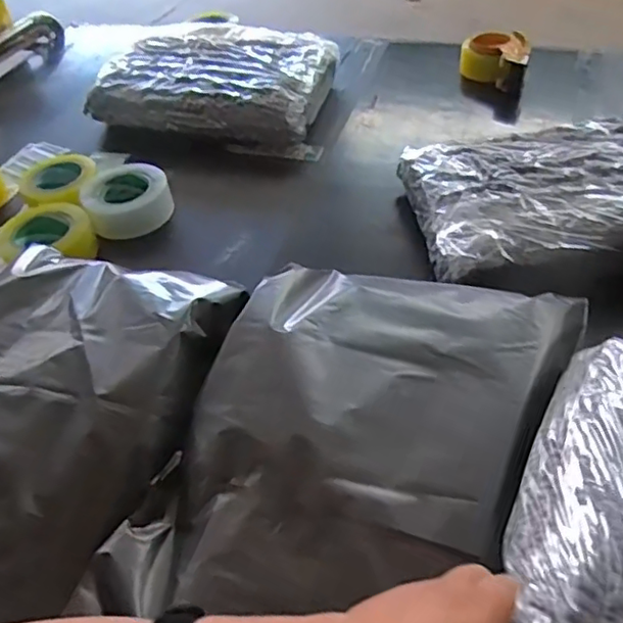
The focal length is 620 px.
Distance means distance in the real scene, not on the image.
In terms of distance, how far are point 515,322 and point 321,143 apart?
56.3 cm

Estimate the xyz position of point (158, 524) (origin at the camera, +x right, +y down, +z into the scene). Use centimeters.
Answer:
(-12.9, 18.0, 52.6)

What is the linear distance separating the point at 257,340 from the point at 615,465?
314mm

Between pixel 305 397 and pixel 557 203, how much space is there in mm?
422

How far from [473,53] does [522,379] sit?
78.0 cm

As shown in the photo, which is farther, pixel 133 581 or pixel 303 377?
pixel 303 377

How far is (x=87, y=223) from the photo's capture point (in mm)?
872

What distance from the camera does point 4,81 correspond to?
135.0 cm

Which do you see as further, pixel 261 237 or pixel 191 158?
pixel 191 158

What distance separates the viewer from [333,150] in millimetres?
1026

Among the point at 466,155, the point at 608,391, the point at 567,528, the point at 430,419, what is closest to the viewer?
the point at 567,528

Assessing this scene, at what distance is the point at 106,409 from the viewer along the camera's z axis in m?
0.562

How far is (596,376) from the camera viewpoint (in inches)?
20.03

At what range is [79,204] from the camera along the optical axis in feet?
2.953

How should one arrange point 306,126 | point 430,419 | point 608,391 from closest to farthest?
point 608,391
point 430,419
point 306,126

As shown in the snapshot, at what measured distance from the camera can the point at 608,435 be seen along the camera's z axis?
444 mm

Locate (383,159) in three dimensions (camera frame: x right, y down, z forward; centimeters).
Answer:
(11.5, -24.2, 99.3)

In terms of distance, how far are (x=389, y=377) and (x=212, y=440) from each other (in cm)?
16.6

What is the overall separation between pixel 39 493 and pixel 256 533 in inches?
7.55

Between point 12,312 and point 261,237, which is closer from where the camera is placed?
point 12,312

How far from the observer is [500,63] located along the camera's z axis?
3.576ft

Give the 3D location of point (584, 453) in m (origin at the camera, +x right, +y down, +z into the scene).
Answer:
(0.189, 0.098, 0.430)

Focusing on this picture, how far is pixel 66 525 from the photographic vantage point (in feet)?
1.696
